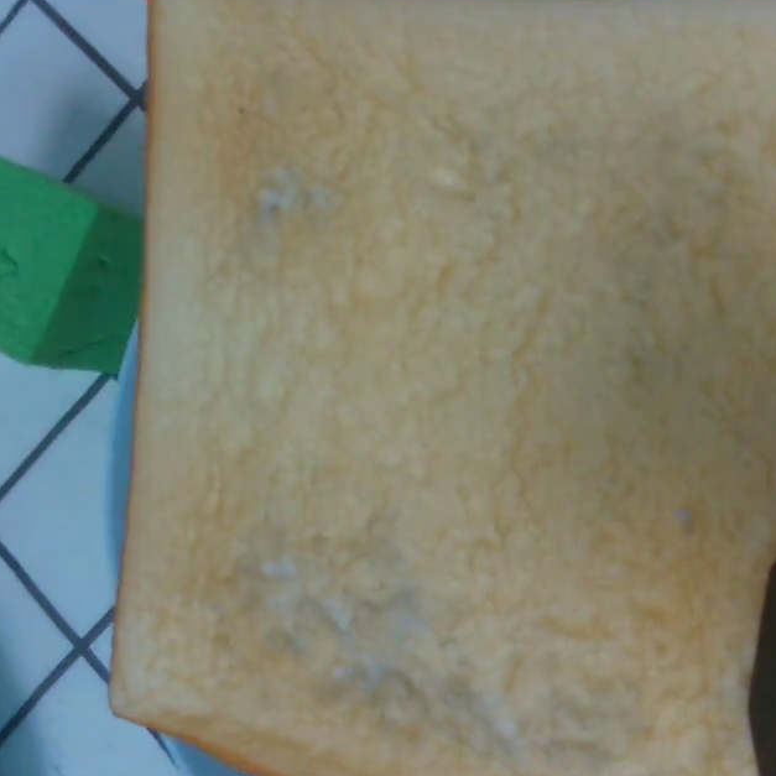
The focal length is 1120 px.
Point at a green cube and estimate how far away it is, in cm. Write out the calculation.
Pixel: (27, 259)
Edges: (2, 353), (71, 187)
Span in pixels = √((71 − 2)² + (353 − 187)²) = 180 px
True span ≈ 3.7 cm
Distance from the camera = focal length × true span ÷ span in pixels = 1120 × 3.7 ÷ 180 = 23.0 cm
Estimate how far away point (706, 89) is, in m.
0.119
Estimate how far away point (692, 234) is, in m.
0.121
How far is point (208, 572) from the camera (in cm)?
14.1
